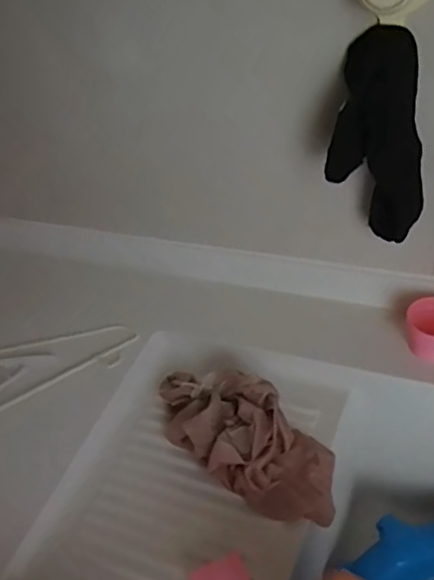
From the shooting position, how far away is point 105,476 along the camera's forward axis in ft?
1.830

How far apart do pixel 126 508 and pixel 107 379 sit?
6.33 inches

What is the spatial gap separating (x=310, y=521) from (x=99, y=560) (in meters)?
0.203

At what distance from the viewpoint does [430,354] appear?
1.893ft

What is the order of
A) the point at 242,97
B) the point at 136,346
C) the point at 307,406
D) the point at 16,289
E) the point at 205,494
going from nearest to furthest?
the point at 205,494 → the point at 307,406 → the point at 136,346 → the point at 16,289 → the point at 242,97

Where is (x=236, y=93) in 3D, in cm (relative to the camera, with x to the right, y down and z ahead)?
(3.7, -35.4, 104.3)

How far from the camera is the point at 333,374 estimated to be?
0.609 meters

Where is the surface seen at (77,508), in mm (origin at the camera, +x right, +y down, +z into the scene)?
(-142, 221, 536)

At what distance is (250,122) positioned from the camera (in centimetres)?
111.5

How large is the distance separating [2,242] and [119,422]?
364mm

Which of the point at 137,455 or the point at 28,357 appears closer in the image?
the point at 137,455

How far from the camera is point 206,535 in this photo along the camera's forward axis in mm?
507

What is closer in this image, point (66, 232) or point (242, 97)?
point (66, 232)

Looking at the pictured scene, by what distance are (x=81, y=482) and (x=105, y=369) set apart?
139 millimetres

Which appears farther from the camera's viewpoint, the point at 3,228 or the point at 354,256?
the point at 3,228

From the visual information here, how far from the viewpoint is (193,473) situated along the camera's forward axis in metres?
0.553

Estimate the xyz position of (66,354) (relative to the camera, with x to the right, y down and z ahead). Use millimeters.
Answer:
(-187, 81, 676)

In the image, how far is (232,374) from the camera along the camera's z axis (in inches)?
22.90

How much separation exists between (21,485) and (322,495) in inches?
12.35

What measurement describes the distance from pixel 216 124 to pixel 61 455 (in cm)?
75.9

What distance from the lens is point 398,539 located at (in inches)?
22.17

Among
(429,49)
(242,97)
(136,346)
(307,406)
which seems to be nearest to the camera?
(429,49)

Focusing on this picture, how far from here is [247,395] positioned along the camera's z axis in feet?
1.846
